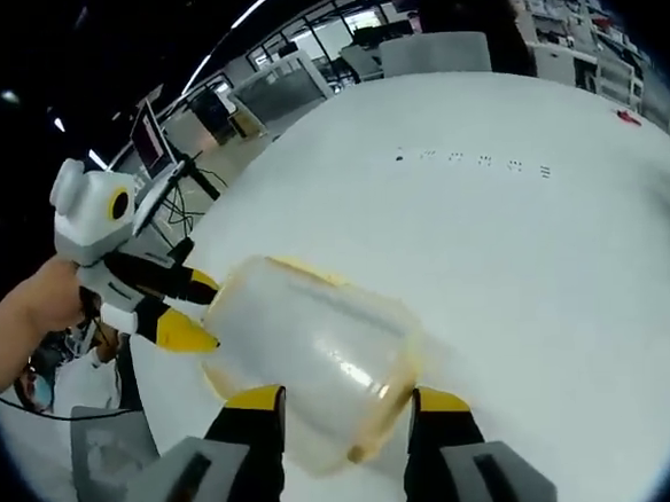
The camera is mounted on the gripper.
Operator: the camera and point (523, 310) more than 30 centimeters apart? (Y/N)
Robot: N.
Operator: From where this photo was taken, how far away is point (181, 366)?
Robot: ~28.7 centimeters.
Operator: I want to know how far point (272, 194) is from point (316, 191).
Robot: ~11.6 centimeters.
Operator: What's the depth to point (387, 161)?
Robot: ~33.4 centimeters.
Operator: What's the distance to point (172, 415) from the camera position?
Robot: ~23.7 centimeters.
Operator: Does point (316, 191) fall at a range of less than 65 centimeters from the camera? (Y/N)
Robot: Y.
